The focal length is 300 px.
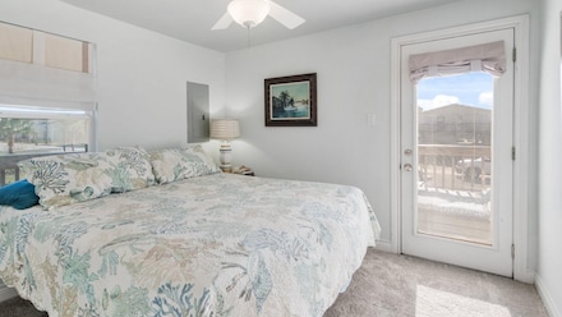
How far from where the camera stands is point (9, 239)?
186 cm

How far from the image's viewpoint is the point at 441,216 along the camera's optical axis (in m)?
3.03

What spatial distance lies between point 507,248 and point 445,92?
143cm

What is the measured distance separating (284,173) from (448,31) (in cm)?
229

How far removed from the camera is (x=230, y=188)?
2.51 m

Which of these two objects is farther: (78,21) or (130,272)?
(78,21)

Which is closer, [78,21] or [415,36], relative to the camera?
[78,21]

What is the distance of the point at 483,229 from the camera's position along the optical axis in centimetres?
289

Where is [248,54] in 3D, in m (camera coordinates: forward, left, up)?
(3.96, 0.47, 1.45)

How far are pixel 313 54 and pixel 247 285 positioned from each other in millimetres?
2933

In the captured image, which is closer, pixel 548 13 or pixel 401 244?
pixel 548 13

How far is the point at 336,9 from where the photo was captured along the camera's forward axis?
2.78 metres

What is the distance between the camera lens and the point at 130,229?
1.48 m

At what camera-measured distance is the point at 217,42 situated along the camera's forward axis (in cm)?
366

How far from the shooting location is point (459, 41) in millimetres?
2793

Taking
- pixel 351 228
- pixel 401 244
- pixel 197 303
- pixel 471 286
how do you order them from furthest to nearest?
1. pixel 401 244
2. pixel 471 286
3. pixel 351 228
4. pixel 197 303

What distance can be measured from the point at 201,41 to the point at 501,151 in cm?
333

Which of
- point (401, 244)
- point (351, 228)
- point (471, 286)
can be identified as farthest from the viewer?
point (401, 244)

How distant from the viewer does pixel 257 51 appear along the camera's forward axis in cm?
389

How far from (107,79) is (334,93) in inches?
94.8

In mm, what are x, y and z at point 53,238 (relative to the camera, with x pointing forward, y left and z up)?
(1522, 1235, -425)

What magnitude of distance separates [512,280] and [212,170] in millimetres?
2856

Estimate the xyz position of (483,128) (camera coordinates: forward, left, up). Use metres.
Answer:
(2.78, -1.76, 0.28)
